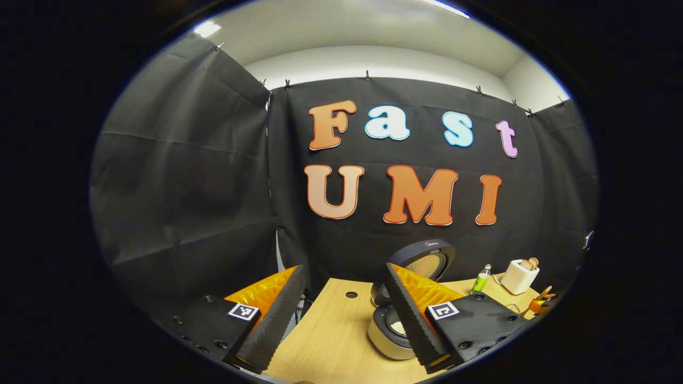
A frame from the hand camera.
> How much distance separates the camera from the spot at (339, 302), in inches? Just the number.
23.9
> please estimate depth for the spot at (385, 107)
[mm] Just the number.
793
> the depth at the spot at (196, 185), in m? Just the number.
0.459
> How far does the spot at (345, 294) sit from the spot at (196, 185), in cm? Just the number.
83.1
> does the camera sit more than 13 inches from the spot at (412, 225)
yes
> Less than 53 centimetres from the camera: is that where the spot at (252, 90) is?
no
